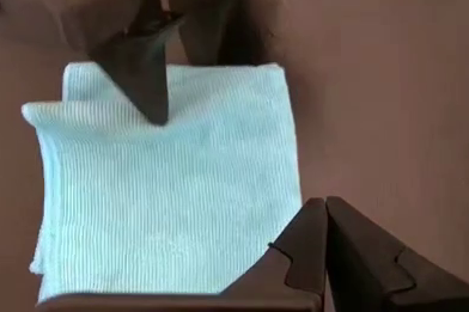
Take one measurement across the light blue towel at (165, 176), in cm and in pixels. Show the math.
Actual size ≈ 15.4 cm
Endpoints: (45, 182), (296, 170)
Size in pixels = √((296 − 45)² + (182 − 170)²) = 251 px
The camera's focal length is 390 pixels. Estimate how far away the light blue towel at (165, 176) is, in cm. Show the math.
Depth = focal length × actual size / size in pixels = 390 × 15.4 / 251 = 23.9 cm
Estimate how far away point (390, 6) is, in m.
0.27
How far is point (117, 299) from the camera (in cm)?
3.5
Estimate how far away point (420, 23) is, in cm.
26.8
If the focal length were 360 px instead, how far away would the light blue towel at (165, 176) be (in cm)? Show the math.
Depth = focal length × actual size / size in pixels = 360 × 15.4 / 251 = 22.1 cm
